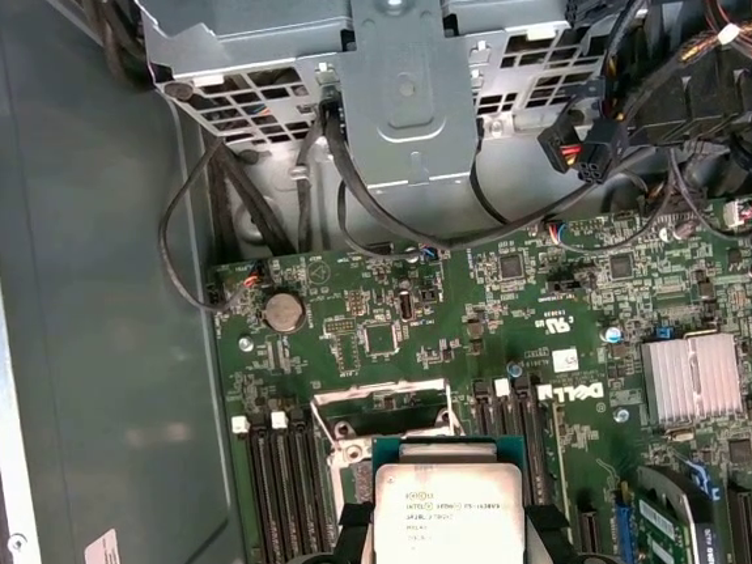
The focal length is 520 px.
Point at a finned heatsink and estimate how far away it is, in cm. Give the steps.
Location: (693, 385)
Endpoints: (646, 388), (738, 373)
Span in the image = √((738 - 646)² + (388 - 373)²) = 93 px
True span ≈ 4.7 cm
Distance = focal length · true span / span in the image = 520 · 4.7 / 93 = 26.3 cm
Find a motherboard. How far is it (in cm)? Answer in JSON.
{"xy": [634, 363], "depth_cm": 27.5}
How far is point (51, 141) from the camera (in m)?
0.170
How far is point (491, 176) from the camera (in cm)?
28.6
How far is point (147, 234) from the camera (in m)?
0.227
